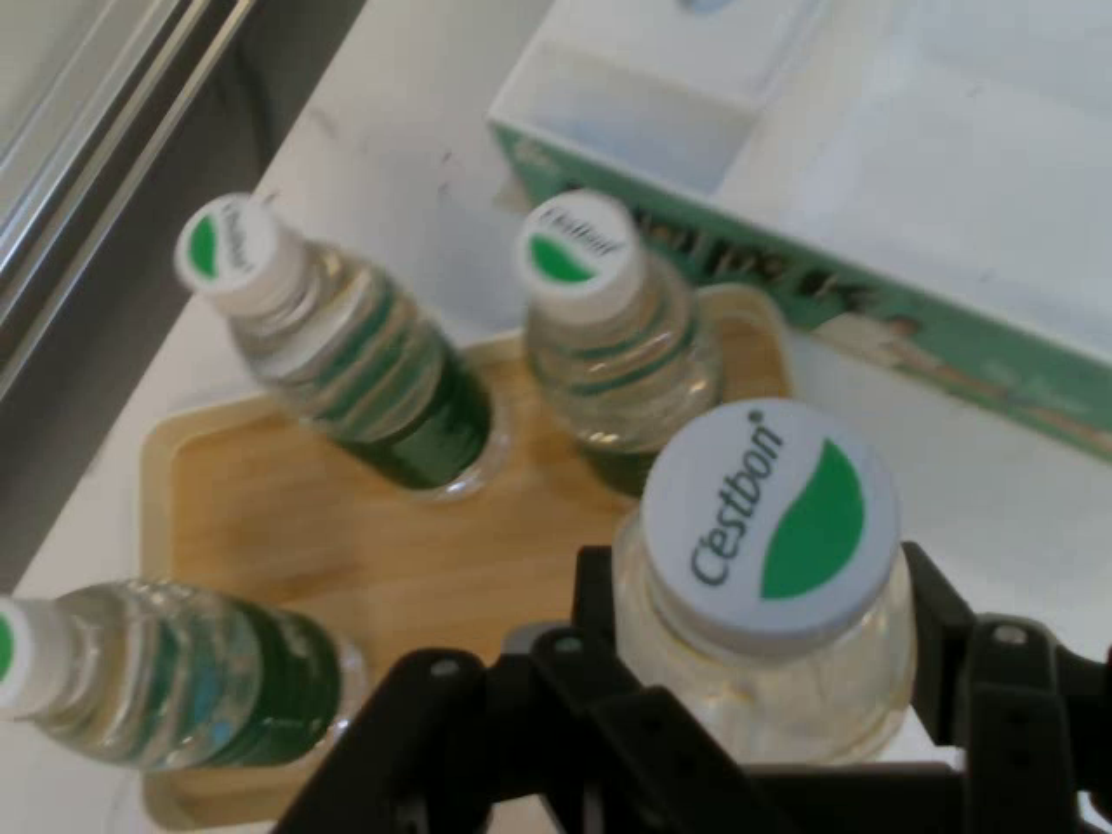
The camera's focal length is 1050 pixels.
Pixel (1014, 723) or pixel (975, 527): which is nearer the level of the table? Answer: pixel (975, 527)
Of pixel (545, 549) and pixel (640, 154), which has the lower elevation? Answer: pixel (545, 549)
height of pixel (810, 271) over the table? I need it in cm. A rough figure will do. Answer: about 6 centimeters
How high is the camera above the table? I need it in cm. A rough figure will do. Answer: about 42 centimeters
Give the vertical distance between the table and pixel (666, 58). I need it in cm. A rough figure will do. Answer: about 8 centimeters
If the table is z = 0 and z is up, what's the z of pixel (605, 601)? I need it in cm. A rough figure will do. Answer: about 27 centimeters
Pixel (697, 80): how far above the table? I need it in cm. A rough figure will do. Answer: about 8 centimeters
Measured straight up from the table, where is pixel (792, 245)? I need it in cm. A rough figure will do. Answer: about 7 centimeters
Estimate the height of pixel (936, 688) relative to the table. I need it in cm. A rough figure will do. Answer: about 26 centimeters
